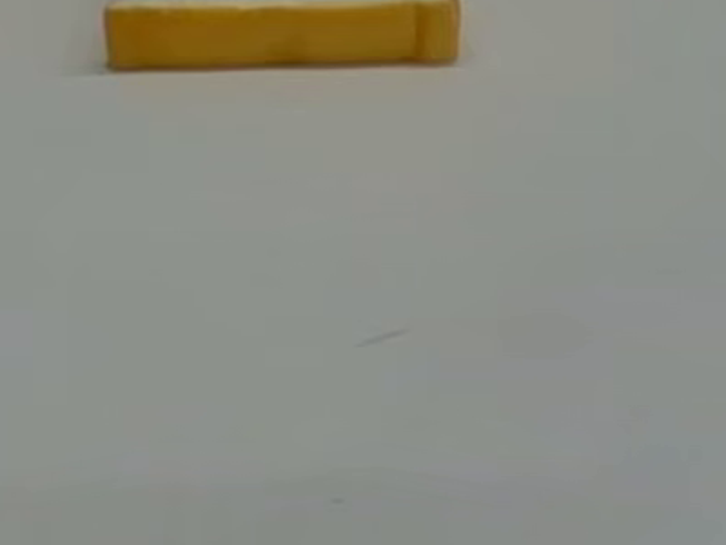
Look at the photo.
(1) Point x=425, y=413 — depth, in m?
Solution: about 0.285 m
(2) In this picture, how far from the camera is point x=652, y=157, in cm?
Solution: about 36.7 cm
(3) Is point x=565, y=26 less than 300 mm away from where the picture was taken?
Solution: no
